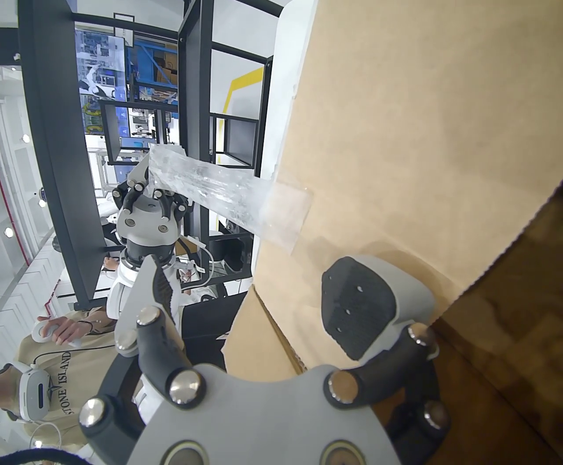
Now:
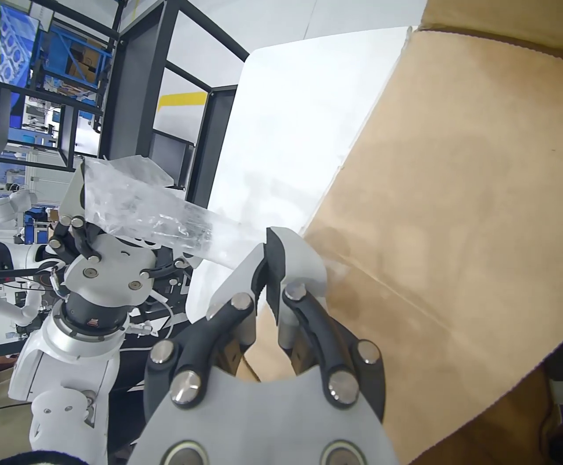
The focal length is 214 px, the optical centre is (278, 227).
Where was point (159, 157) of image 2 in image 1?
[235, 142]
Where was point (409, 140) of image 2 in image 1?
[340, 46]
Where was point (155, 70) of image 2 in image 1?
[205, 55]
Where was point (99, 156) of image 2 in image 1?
[181, 145]
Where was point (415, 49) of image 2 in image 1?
out of view
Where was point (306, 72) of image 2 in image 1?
hidden
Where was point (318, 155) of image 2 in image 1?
hidden
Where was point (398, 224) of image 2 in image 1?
[338, 140]
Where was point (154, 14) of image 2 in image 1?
[196, 5]
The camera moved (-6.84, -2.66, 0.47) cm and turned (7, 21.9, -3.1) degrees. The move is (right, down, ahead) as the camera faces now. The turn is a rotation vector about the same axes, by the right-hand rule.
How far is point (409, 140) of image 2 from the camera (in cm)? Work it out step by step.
In image 1: (340, 46)
Lens distortion: too large to triangulate
Depth by eye ≈ 9.9 cm
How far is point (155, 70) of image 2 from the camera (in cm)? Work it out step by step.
In image 1: (205, 55)
Lens distortion: too large to triangulate
Depth by eye ≈ 39.7 cm
